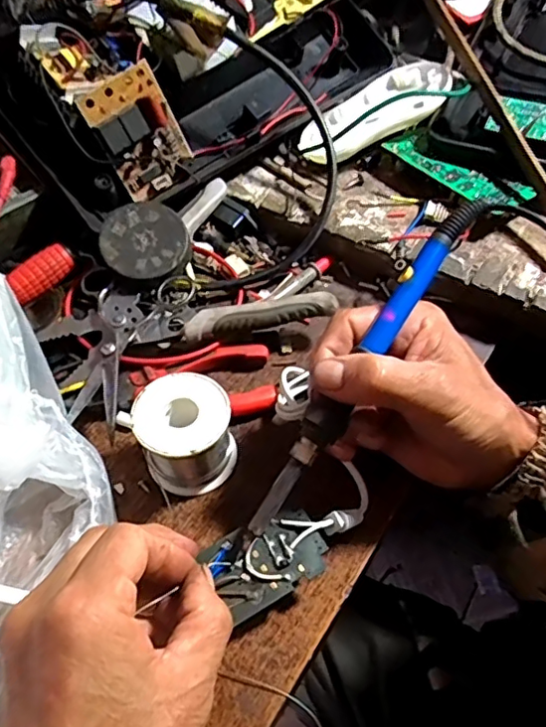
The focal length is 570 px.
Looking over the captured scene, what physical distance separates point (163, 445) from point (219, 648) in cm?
10.3

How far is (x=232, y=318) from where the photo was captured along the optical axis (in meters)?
0.36

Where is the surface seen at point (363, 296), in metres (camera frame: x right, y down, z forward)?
(0.066, -0.048, 0.420)

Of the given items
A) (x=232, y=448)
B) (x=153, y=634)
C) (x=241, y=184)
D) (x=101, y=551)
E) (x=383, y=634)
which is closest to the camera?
(x=101, y=551)

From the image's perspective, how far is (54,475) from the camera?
0.989ft

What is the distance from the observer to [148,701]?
19.8 cm

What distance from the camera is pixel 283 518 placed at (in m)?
0.29

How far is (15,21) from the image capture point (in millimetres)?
407

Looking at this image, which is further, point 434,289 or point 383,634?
point 383,634

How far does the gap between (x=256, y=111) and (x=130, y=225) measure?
0.15 m

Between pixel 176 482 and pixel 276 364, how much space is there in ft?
0.35

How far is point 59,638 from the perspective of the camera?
0.19 meters

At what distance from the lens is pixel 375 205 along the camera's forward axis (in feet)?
1.41

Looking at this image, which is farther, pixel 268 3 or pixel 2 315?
pixel 268 3

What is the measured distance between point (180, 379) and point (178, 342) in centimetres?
6.6

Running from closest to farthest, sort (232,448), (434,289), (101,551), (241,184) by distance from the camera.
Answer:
1. (101,551)
2. (232,448)
3. (434,289)
4. (241,184)

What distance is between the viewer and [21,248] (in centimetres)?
44.7

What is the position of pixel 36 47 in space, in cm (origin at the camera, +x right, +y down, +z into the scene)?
(-16.0, -21.3, 40.9)

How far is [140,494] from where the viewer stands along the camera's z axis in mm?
325

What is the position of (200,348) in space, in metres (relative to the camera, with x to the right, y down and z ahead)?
(-0.048, -0.009, 0.376)

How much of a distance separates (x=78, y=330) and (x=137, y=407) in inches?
3.96

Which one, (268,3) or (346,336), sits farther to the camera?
(268,3)

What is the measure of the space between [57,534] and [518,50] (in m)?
0.49
